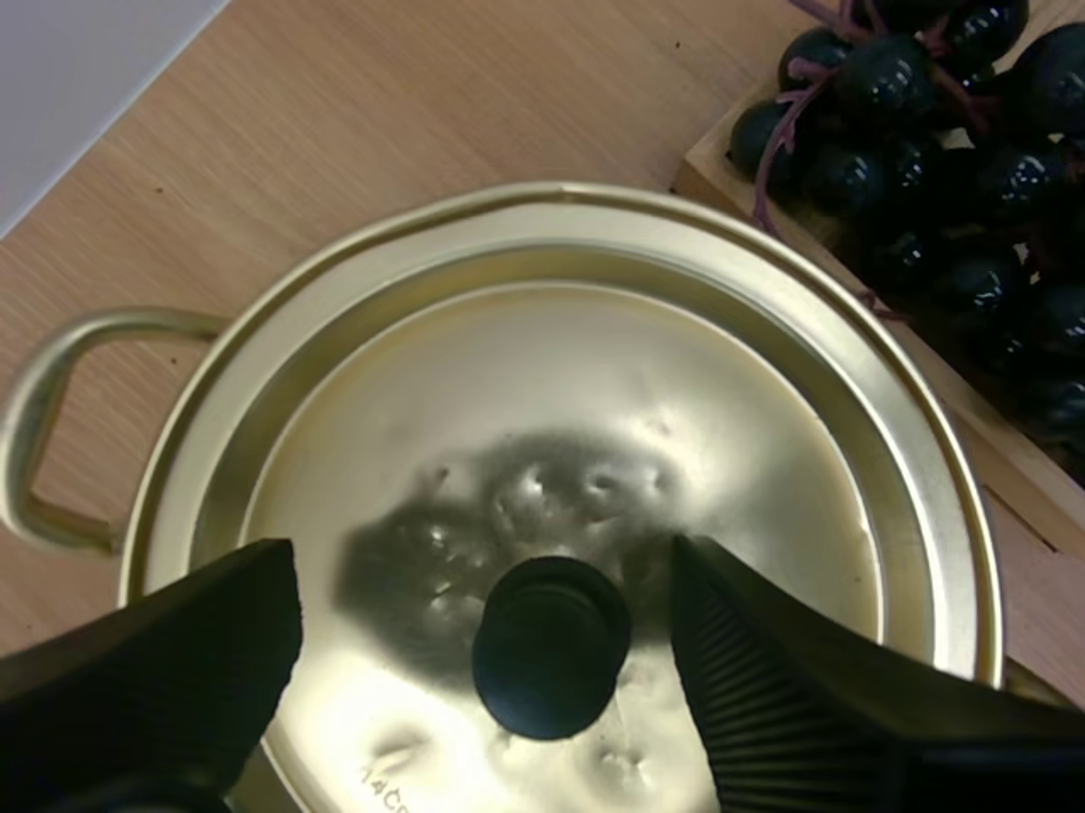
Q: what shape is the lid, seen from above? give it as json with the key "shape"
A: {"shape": "round"}
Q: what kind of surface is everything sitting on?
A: it's all on a light brown surface with a wood grain look.
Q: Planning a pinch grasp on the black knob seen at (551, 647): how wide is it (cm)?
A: A grasp on the black knob seen at (551, 647) requires a jaw opening of about 2.3 cm.
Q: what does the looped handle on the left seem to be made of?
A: it looks like it's made of gold-toned metal.
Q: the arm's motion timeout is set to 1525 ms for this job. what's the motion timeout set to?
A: 1525 ms
